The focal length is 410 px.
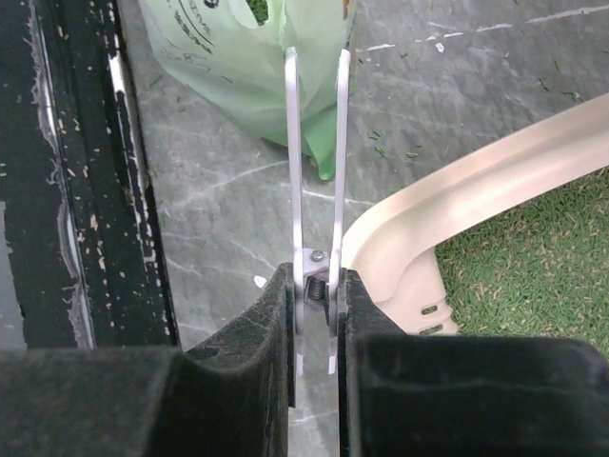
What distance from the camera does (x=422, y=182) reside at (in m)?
0.251

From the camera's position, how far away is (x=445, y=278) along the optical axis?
31.4cm

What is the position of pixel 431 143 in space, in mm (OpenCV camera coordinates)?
(105, -70, 331)

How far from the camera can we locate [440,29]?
0.333m

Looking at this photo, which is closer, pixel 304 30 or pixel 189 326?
pixel 304 30

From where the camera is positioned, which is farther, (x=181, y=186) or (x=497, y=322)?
(x=181, y=186)

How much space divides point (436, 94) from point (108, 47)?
27.3cm

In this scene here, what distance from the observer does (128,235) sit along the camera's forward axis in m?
0.348

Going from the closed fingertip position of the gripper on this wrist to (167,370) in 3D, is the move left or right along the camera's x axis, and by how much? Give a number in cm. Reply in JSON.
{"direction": "left", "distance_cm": 2.1}

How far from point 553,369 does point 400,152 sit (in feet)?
1.038

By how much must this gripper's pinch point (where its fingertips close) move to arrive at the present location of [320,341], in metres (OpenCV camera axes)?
(0.005, 0.073, 0.186)

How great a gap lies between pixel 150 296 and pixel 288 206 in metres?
0.133

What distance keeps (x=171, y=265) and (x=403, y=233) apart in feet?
0.658

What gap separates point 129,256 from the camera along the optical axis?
0.347 meters

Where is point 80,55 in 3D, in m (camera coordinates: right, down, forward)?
(-0.184, -0.142, 0.354)

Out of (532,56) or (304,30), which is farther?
(532,56)

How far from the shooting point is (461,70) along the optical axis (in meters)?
0.331

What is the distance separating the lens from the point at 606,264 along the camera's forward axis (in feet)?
1.005

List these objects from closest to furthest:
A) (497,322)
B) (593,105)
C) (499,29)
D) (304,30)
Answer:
(304,30) < (593,105) < (497,322) < (499,29)

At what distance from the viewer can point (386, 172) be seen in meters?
0.334

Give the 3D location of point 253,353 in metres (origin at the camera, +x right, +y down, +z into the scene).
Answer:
(-0.009, 0.023, 0.076)

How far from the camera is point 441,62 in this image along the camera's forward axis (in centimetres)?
33.2

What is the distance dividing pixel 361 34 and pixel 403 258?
20.8cm

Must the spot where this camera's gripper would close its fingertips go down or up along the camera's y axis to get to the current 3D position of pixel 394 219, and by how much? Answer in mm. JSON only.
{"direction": "up", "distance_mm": 23}

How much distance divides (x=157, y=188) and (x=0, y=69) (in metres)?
0.158

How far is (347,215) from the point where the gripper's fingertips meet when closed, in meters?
0.190

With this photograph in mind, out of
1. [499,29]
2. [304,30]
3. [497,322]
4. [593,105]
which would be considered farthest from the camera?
[499,29]
